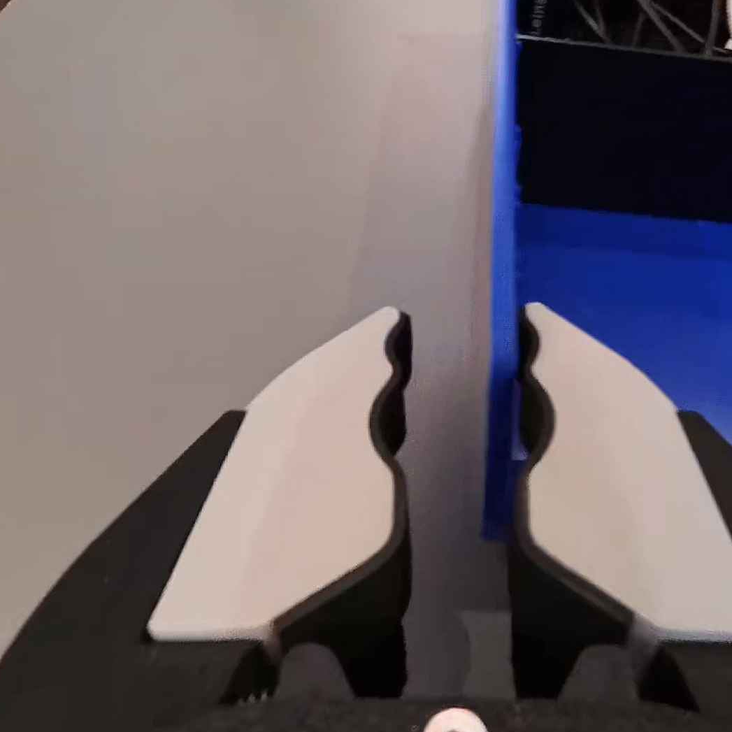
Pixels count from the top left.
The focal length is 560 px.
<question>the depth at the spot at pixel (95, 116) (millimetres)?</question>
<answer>284</answer>
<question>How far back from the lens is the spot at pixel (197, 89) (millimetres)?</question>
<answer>289</answer>
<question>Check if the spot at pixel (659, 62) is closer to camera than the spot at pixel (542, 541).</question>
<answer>No.</answer>
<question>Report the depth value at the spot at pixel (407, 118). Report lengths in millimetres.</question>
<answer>273</answer>
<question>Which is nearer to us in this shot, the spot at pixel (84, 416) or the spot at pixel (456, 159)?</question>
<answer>spot at pixel (84, 416)</answer>
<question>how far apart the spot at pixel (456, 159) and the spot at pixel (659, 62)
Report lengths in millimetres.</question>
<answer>104</answer>
